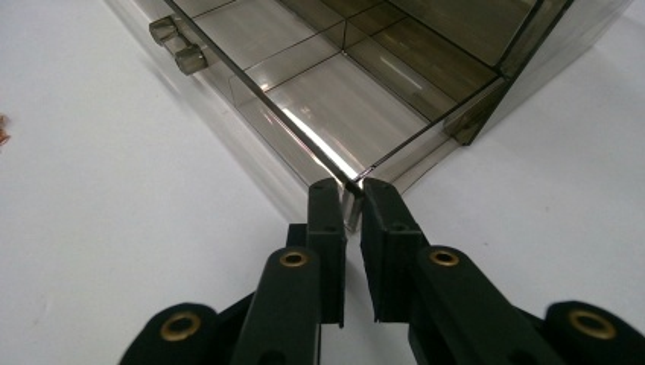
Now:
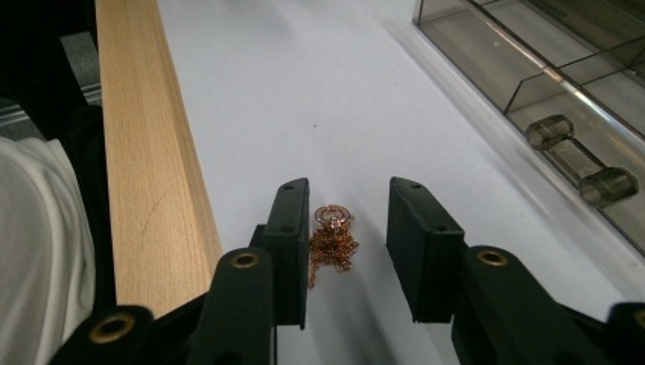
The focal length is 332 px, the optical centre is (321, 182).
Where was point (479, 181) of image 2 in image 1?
[131, 77]
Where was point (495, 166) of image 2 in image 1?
[147, 65]
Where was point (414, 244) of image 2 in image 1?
on the gripper
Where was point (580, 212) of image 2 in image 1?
[202, 85]
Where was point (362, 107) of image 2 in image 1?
[42, 37]
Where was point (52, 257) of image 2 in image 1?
out of view
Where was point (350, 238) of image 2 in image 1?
[2, 130]
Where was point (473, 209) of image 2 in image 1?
[120, 96]
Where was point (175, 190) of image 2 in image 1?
out of view
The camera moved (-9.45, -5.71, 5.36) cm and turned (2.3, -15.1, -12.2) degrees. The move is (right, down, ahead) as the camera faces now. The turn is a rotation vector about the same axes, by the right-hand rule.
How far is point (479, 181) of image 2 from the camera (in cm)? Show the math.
In image 1: (131, 77)
Lens distortion: small
Without the rotation = (131, 77) rotated by (-2.3, 15.1, 12.2) degrees = (256, 76)
Shift in x = 256 - 479 = -223 px
Pixels from centre = 256 - 321 = -65 px
Depth = (focal length · move right - pixels from centre · move ahead) / shift = (332 · (-9.45) - (-65) · 5.36) / (-223) = (-3137.4 - (-348.4)) / (-223) = -2789 / (-223) = 12.5 cm
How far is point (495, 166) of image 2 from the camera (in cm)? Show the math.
In image 1: (147, 65)
Lens distortion: small
Without the rotation = (147, 65) rotated by (-2.3, 15.1, 12.2) degrees = (272, 67)
Shift in x = 272 - 495 = -223 px
Pixels from centre = 272 - 321 = -49 px
Depth = (focal length · move right - pixels from centre · move ahead) / shift = (332 · (-9.45) - (-49) · 5.36) / (-223) = (-3137.4 - (-262.64)) / (-223) = -2874.76 / (-223) = 12.9 cm
